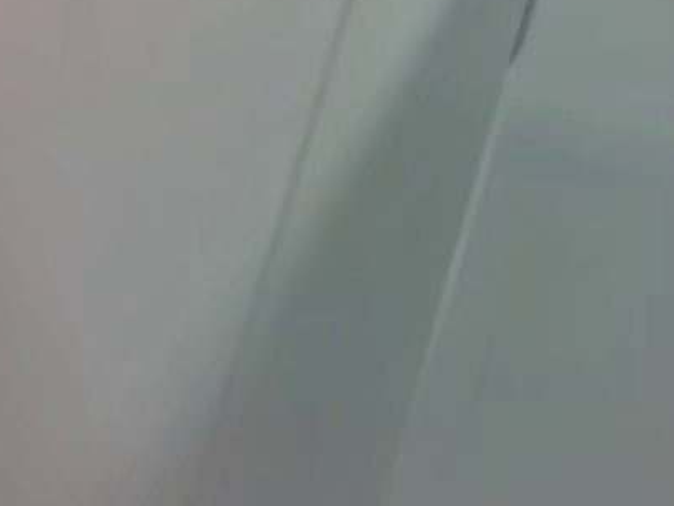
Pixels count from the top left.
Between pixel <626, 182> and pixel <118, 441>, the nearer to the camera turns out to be pixel <118, 441>.
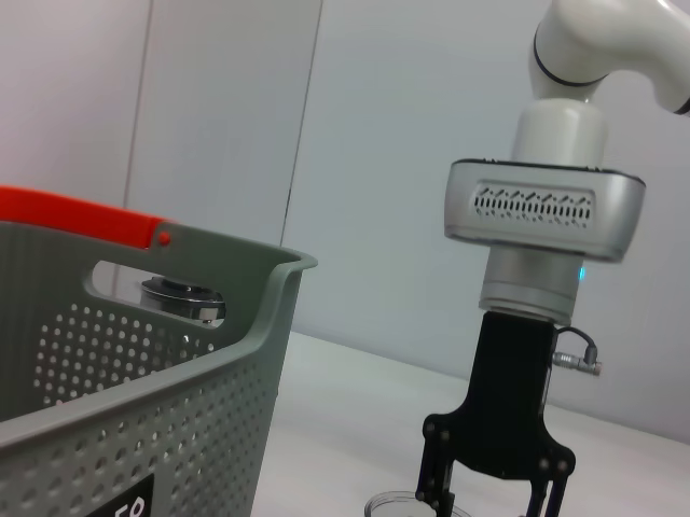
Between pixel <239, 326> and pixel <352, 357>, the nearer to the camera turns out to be pixel <239, 326>.
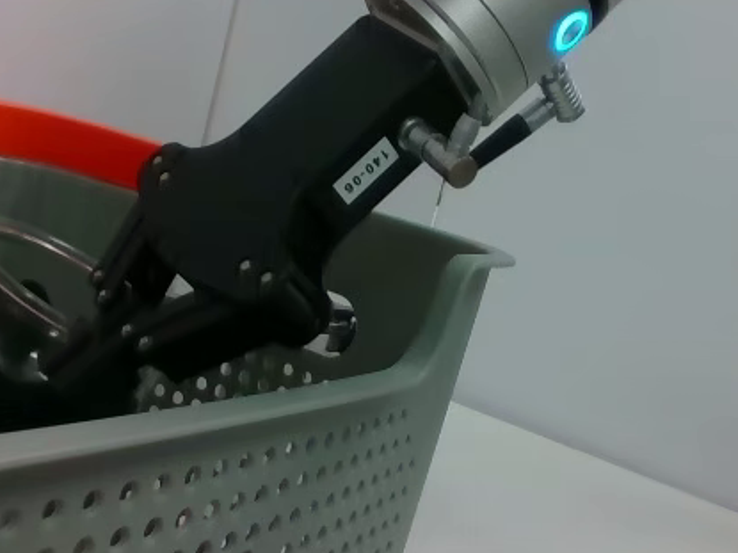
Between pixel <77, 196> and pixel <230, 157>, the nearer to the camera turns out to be pixel <230, 157>.
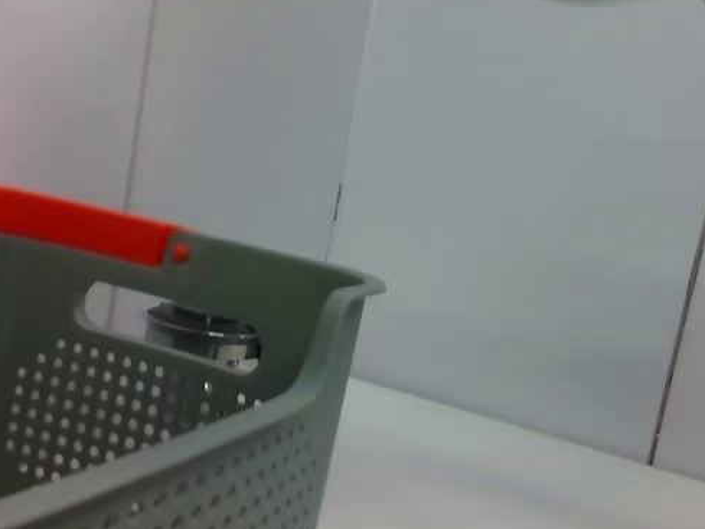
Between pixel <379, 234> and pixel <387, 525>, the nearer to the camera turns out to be pixel <387, 525>.
